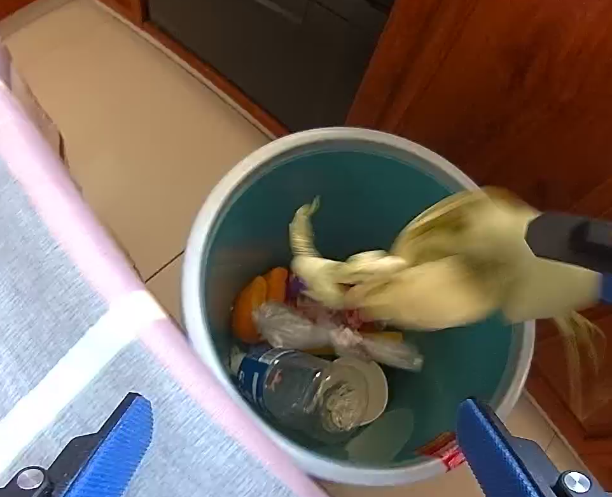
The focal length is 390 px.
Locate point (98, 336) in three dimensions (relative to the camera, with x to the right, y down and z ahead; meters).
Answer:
(-0.080, 0.032, 0.133)

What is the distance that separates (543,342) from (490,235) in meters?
0.48

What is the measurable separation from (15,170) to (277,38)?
19.35 inches

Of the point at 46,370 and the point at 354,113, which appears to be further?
the point at 354,113

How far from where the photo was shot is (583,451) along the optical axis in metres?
0.54

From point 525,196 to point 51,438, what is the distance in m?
0.48

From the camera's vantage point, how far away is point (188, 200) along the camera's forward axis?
0.71 m

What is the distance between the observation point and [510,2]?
0.909 ft

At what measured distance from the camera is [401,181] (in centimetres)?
29.8

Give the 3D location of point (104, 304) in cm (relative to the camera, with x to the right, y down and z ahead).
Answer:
(-7.9, 2.0, 13.8)

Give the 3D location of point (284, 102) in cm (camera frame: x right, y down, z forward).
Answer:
(-3.6, -25.1, 64.4)

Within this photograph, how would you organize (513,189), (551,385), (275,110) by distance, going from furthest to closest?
1. (275,110)
2. (551,385)
3. (513,189)

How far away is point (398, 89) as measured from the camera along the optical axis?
448mm

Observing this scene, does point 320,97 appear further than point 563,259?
Yes

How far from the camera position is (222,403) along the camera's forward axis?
137 millimetres

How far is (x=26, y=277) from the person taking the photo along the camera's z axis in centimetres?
13.6

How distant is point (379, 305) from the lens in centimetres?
16.5

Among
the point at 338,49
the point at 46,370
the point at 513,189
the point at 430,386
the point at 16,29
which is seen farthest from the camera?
the point at 16,29

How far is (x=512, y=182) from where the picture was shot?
410mm

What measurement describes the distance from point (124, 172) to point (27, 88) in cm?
35.5

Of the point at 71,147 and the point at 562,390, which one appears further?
the point at 71,147

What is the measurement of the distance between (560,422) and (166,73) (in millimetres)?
1115

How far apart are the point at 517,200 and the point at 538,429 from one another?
508 mm
